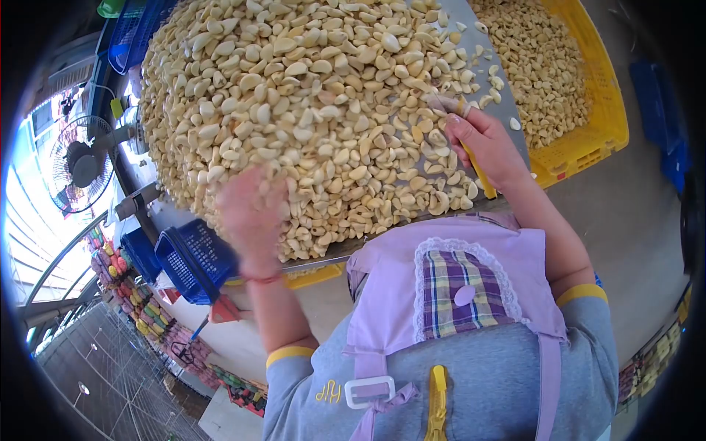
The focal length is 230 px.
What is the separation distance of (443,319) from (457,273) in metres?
0.053

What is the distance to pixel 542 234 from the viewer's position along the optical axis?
0.192m

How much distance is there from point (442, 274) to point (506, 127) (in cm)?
28.0

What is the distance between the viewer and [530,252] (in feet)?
0.658

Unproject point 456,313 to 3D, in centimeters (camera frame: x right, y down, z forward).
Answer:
(7.9, 6.9, 15.0)

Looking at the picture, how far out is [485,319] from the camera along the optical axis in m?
0.132

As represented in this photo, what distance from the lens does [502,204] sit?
320 mm

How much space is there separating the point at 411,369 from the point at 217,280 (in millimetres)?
540

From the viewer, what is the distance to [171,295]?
1.607m

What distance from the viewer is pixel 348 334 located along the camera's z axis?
0.650 ft

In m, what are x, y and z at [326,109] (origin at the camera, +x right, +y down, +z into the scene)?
(-0.041, -0.172, 0.309)

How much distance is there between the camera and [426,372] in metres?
0.154

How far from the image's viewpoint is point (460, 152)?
0.832 ft

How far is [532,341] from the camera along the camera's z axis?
0.119m

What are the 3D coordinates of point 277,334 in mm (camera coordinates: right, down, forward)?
(-129, 186, 332)
